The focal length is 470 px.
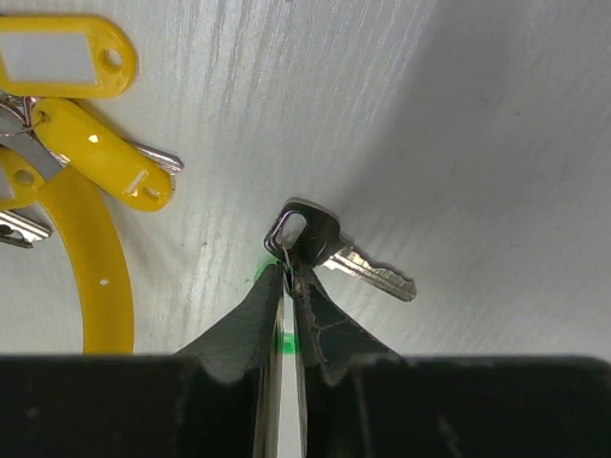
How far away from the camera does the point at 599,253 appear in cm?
13.2

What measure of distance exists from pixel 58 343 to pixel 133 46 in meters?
0.168

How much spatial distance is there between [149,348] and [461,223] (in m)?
0.151

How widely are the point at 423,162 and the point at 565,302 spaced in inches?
2.57

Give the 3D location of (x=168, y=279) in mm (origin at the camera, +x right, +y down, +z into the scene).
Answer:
(-53, 20, 181)

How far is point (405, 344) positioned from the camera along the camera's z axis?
0.173m

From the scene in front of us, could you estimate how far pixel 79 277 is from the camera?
15.9cm

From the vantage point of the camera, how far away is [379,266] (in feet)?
0.502

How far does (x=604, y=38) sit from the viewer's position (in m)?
0.100

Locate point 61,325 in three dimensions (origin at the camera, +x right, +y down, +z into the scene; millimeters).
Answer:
(-115, 46, 219)

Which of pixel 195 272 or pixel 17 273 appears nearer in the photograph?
pixel 195 272

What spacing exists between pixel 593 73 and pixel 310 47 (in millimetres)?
65

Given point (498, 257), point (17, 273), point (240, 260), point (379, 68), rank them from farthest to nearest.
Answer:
point (17, 273) > point (240, 260) > point (498, 257) > point (379, 68)

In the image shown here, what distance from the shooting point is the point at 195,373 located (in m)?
0.038

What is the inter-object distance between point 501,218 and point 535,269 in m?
0.021

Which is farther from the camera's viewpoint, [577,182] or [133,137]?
[133,137]

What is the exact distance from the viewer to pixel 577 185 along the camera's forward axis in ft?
0.398

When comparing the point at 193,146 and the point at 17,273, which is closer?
the point at 193,146

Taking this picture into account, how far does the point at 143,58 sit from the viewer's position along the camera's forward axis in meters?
0.127

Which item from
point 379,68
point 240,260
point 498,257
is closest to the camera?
point 379,68

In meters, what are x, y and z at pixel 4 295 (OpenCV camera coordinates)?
(-0.141, 0.031, 0.215)

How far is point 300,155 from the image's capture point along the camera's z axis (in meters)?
0.135

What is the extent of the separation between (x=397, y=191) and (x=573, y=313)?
2.71 inches
